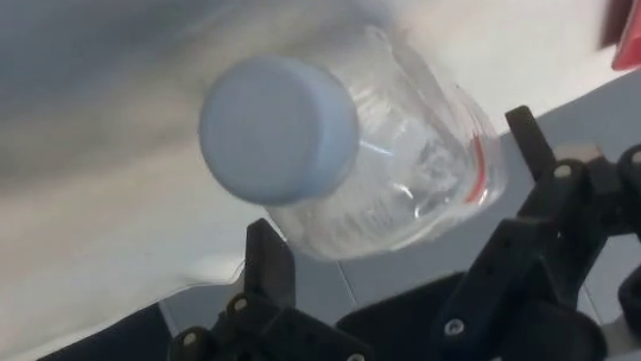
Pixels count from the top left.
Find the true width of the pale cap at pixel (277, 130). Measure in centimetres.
3.5 cm.
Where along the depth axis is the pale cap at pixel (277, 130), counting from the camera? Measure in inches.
6.0 in.
